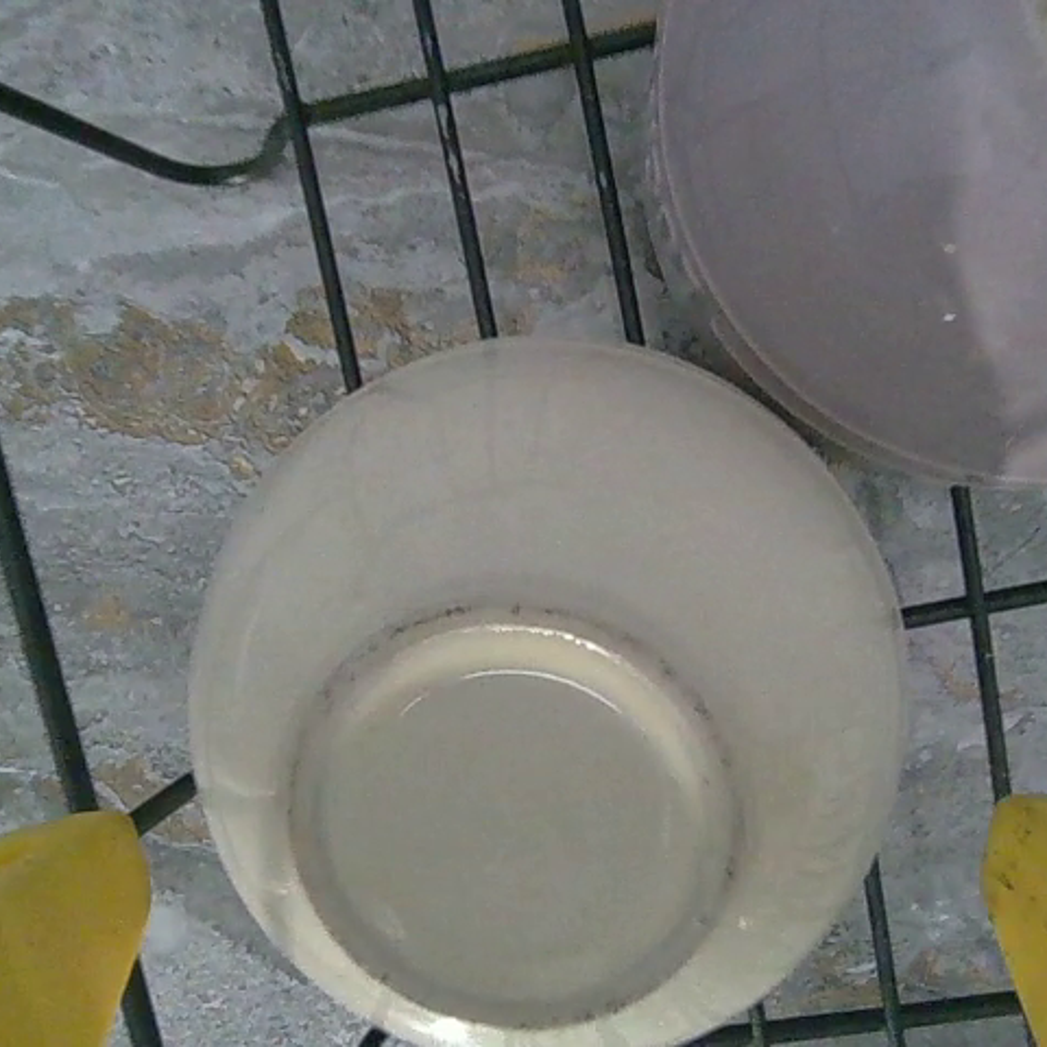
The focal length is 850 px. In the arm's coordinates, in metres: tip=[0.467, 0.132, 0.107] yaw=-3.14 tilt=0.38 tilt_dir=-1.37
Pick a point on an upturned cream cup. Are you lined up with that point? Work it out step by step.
Upturned cream cup: pixel (548, 699)
Going straight down, the gripper lands at: (564, 846)
Error right in the picture ≈ -0.002 m
Error up in the picture ≈ 0.017 m
Picture right, in the arm's axes = (cos(yaw), sin(yaw)) = (cos(-3.14), sin(-3.14)) = (-1.000, -0.002)
Picture up, in the arm's axes = (-sin(yaw), cos(yaw)) = (0.002, -1.000)
Move = error right * picture right + error up * picture up = -0.002 * (-1.000, -0.002) + 0.017 * (0.002, -1.000) = (0.002, -0.017) m
Goal = tip + move = (0.467, 0.132) + (0.002, -0.017) = (0.469, 0.115) m
Length of the move = sqrt(0.002^2 + (-0.017)^2) = 0.017 m
Lined up (within 0.02 m)? 0.017 < 0.02, so yes
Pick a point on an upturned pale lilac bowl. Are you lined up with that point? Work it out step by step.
Upturned pale lilac bowl: pixel (945, 243)
Going straight down, the gripper lands at: (564, 846)
Error right in the picture ≈ 0.042 m
Error up in the picture ≈ 0.065 m
Picture right, in the arm's axes = (cos(yaw), sin(yaw)) = (cos(-3.14), sin(-3.14)) = (-1.000, -0.002)
Picture up, in the arm's axes = (-sin(yaw), cos(yaw)) = (0.002, -1.000)
Move = error right * picture right + error up * picture up = 0.042 * (-1.000, -0.002) + 0.065 * (0.002, -1.000) = (-0.042, -0.065) m
Goal = tip + move = (0.467, 0.132) + (-0.042, -0.065) = (0.425, 0.067) m
Length of the move = sqrt((-0.042)^2 + (-0.065)^2) = 0.077 m
Lined up (within 0.02 m)? 0.077 >= 0.02, so no
